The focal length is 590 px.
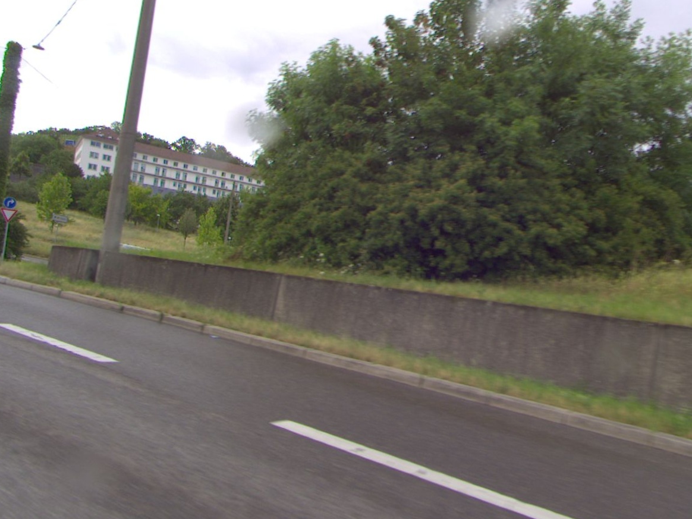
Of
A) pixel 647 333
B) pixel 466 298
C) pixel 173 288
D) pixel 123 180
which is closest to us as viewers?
pixel 647 333

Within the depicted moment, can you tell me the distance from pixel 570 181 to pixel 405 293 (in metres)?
5.78

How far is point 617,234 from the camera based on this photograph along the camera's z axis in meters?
13.5

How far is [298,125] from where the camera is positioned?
671 inches

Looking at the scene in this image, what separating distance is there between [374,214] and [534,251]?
3.63m

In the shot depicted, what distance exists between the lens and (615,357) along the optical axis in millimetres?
7982

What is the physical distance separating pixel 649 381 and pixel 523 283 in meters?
4.97

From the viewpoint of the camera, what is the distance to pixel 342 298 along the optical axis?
11.5 m

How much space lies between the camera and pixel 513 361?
895 centimetres

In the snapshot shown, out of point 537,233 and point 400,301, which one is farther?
point 537,233

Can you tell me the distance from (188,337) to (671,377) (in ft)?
26.2

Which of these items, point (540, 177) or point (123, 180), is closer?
point (540, 177)

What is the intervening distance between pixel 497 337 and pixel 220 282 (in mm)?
6980

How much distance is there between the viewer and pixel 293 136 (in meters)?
16.8

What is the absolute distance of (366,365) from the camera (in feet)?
29.9

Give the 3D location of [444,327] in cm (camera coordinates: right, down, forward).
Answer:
(169, 112, 988)

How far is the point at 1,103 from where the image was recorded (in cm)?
3614

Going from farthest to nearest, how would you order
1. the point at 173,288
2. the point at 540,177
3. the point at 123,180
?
the point at 123,180
the point at 173,288
the point at 540,177

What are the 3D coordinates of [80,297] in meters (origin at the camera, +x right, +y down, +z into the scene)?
(-6.13, 0.86, 14.69)

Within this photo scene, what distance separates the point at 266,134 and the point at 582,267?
962cm

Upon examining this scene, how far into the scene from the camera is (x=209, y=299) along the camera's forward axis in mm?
13922

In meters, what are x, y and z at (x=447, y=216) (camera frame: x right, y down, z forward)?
(2.15, -0.88, 12.24)

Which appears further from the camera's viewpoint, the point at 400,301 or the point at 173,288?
the point at 173,288
